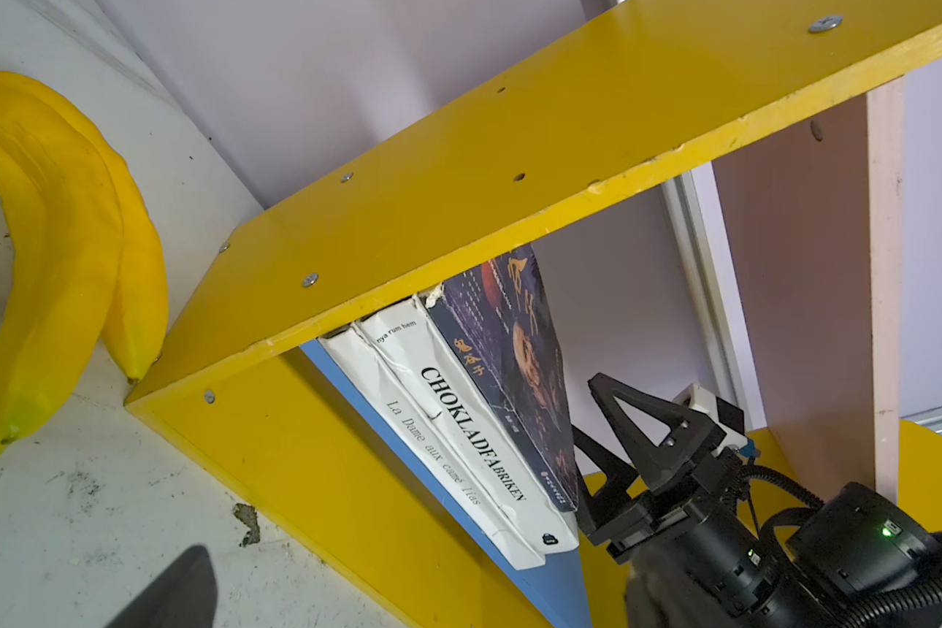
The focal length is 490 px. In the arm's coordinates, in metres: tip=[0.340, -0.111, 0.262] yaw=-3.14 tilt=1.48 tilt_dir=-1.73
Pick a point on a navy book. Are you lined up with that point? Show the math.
Navy book: pixel (486, 309)
Spot straight below the gripper: left of the picture
Gap right in the picture ≈ 0.091 m
Gap up in the picture ≈ 0.183 m
Picture right, in the arm's axes = (cos(yaw), sin(yaw)) = (cos(-3.14), sin(-3.14)) = (-1.000, -0.002)
Picture up, in the arm's axes = (-sin(yaw), cos(yaw)) = (0.002, -1.000)
Move = gap right × picture right + gap up × picture up = 0.091 × (-1.000, -0.002) + 0.183 × (0.002, -1.000) = (-0.091, -0.183) m
Goal = tip + move = (0.340, -0.111) + (-0.091, -0.183) = (0.249, -0.294) m
Length of the move = √((-0.091)² + (-0.183)²) = 0.204 m
Lined up (within 0.02 m)? 0.204 ≥ 0.02, so no
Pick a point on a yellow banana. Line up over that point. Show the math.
Yellow banana: pixel (136, 325)
Spot straight below the gripper: left of the picture
Gap right in the picture ≈ -0.009 m (measured in the arm's xy plane; from this camera angle, the point appears right of the landing spot)
Gap up in the picture ≈ 0.165 m
Picture right, in the arm's axes = (cos(yaw), sin(yaw)) = (cos(-3.14), sin(-3.14)) = (-1.000, -0.002)
Picture up, in the arm's axes = (-sin(yaw), cos(yaw)) = (0.002, -1.000)
Move = gap right × picture right + gap up × picture up = -0.009 × (-1.000, -0.002) + 0.165 × (0.002, -1.000) = (0.009, -0.165) m
Goal = tip + move = (0.340, -0.111) + (0.009, -0.165) = (0.349, -0.276) m
Length of the move = √(0.009² + (-0.165)²) = 0.165 m
Lined up before the move (within 0.02 m)? 0.165 ≥ 0.02, so no
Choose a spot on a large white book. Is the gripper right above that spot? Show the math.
Large white book: pixel (399, 331)
Spot straight below the gripper: left of the picture
Gap right in the picture ≈ 0.056 m
Gap up in the picture ≈ 0.150 m
Picture right, in the arm's axes = (cos(yaw), sin(yaw)) = (cos(-3.14), sin(-3.14)) = (-1.000, -0.002)
Picture up, in the arm's axes = (-sin(yaw), cos(yaw)) = (0.002, -1.000)
Move = gap right × picture right + gap up × picture up = 0.056 × (-1.000, -0.002) + 0.150 × (0.002, -1.000) = (-0.056, -0.150) m
Goal = tip + move = (0.340, -0.111) + (-0.056, -0.150) = (0.284, -0.261) m
Length of the move = √((-0.056)² + (-0.150)²) = 0.160 m
Lined up (within 0.02 m)? 0.160 ≥ 0.02, so no
